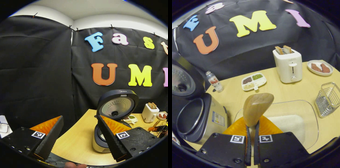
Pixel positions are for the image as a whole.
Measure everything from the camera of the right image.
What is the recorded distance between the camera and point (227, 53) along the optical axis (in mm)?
606

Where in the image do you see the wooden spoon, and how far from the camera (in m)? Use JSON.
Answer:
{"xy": [256, 108], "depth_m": 0.079}

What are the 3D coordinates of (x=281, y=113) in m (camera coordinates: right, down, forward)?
(0.101, 0.130, 0.255)

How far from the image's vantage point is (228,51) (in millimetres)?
599

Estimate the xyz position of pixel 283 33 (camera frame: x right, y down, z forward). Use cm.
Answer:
(24.3, -48.8, 47.5)

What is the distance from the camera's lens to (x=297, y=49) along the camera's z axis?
0.547 meters

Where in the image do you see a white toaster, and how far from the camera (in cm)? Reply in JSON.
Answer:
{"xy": [288, 65], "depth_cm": 31.0}

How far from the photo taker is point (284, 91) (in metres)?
0.351

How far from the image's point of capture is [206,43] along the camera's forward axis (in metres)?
0.522

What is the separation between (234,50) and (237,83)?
349 millimetres

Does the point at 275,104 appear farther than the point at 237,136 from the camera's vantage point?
Yes

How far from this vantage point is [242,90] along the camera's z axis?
47.4 cm

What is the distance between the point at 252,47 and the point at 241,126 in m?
0.647

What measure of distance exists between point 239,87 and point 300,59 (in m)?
0.421

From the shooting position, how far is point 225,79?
2.310 feet

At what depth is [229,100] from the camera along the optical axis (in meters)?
0.426

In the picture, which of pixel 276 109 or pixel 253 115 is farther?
pixel 276 109

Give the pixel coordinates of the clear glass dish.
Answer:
(311,116)

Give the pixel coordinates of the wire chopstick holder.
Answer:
[329,99]

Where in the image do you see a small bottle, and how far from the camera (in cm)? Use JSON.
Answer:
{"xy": [214, 81], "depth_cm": 47.1}

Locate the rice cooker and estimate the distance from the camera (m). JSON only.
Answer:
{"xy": [203, 119], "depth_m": 0.124}

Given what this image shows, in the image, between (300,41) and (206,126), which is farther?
(300,41)

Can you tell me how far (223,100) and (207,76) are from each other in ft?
0.736
